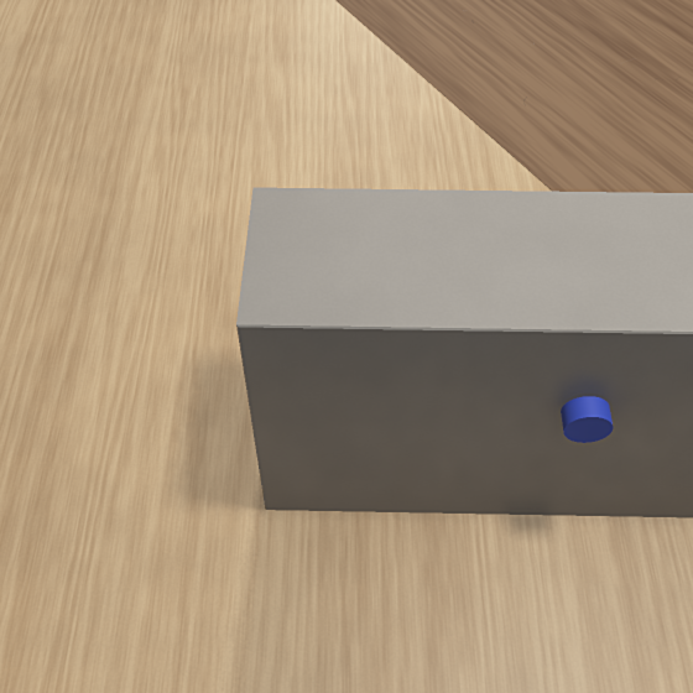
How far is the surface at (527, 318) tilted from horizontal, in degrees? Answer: 0 deg
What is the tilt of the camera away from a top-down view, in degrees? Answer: 37 deg
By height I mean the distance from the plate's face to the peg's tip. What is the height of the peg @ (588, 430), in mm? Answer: 7 mm
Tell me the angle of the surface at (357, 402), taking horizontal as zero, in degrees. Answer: 90 deg
